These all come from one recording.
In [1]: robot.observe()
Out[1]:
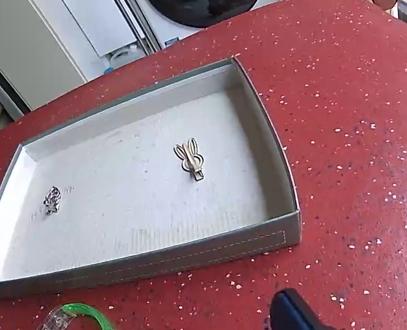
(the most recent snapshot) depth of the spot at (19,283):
22 centimeters
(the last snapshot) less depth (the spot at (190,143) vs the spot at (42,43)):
the spot at (190,143)
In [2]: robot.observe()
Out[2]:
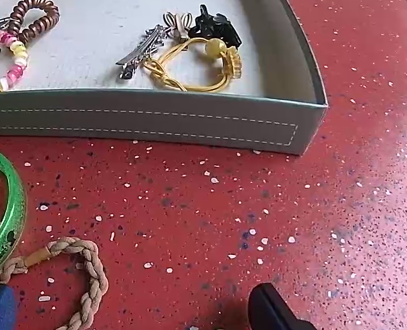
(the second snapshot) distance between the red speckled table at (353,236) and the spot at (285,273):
4 centimeters
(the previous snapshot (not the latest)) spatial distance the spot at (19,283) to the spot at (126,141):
19 centimeters
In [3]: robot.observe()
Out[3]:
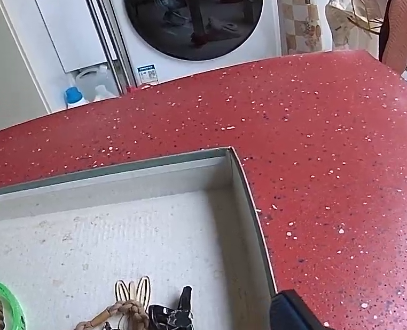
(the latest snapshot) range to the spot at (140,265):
20 centimeters
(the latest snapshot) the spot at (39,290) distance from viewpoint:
18 centimeters
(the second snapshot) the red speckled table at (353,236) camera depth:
14 centimeters
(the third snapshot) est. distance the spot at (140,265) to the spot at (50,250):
7 centimeters
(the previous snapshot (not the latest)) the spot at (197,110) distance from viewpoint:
14 centimeters
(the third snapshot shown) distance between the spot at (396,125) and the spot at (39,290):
34 centimeters
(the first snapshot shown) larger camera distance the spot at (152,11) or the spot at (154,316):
the spot at (152,11)
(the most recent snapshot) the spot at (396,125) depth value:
28 centimeters
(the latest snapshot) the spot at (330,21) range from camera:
87 centimeters
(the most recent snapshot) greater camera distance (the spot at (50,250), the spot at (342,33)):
the spot at (342,33)
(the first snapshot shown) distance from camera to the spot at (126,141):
35 centimeters
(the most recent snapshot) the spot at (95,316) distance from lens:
17 centimeters
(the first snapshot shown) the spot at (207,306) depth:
20 centimeters
